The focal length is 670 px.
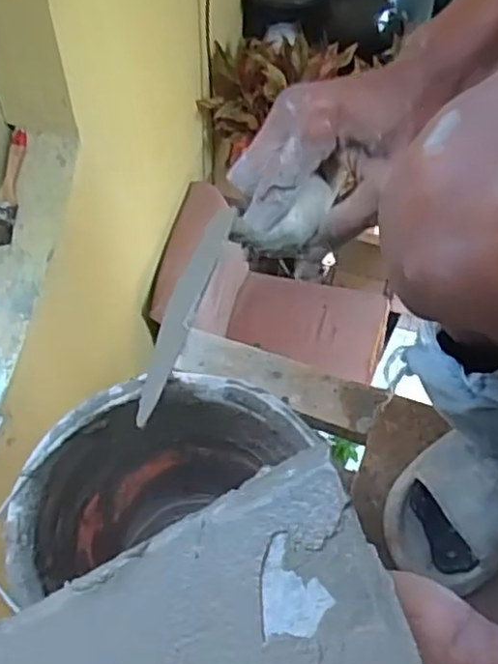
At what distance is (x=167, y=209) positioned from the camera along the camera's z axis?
6.279 feet

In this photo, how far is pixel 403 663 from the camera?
0.807ft

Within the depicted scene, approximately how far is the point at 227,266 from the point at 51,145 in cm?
100.6

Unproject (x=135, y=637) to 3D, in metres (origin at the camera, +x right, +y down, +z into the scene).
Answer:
(-0.053, 0.142, 0.301)

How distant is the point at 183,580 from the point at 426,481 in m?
0.385

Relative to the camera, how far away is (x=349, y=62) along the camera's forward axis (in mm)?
1736

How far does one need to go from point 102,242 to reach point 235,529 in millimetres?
1637

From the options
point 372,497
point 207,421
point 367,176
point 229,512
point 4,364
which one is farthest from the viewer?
point 4,364

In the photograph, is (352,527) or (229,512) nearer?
(352,527)

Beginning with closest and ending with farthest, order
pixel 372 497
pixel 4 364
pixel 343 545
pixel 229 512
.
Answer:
pixel 343 545 → pixel 229 512 → pixel 372 497 → pixel 4 364

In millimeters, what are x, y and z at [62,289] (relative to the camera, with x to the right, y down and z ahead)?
(-519, -117, 1837)

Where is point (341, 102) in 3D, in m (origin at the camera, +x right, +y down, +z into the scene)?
(0.053, -0.130, 0.390)

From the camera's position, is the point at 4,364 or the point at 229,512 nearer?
the point at 229,512

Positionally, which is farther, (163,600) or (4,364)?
(4,364)

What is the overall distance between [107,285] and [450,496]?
146.9 centimetres

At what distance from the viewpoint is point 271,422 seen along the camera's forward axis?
54.8cm

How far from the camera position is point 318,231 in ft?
1.388

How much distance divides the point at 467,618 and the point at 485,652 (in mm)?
18

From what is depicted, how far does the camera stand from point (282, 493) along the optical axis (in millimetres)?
300

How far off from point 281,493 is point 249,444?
28.9cm

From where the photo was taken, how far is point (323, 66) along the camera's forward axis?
1.678m

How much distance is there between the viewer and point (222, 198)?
2005 mm

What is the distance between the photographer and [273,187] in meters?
0.395
